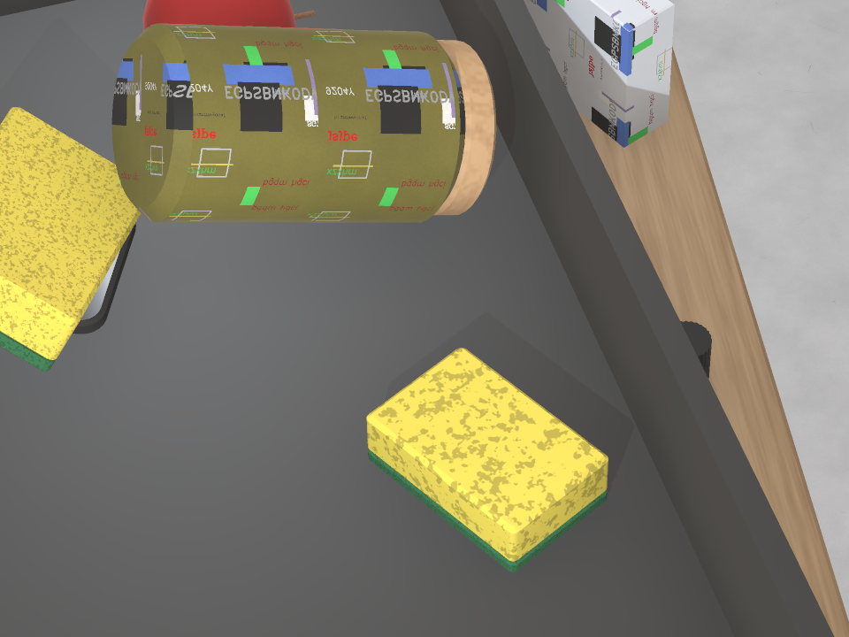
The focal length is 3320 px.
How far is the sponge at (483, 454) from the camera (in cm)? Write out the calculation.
Physical size ~ 9.0 cm
Endpoints: (402, 389), (573, 526)
Size in pixels = sqrt((573 - 402)**2 + (526 - 389)**2) = 219 px
Distance from the camera = focal length * physical size / size in pixels = 3320 * 9.0 / 219 = 136.4 cm
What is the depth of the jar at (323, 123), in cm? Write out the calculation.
Physical size ~ 16.3 cm
Endpoints: (112, 122), (495, 124)
Size in pixels = sqrt((495 - 112)**2 + (124 - 122)**2) = 383 px
Distance from the camera = focal length * physical size / size in pixels = 3320 * 16.3 / 383 = 141.3 cm
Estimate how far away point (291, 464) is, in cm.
136.9
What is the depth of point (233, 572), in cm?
133.1
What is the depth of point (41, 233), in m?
1.370
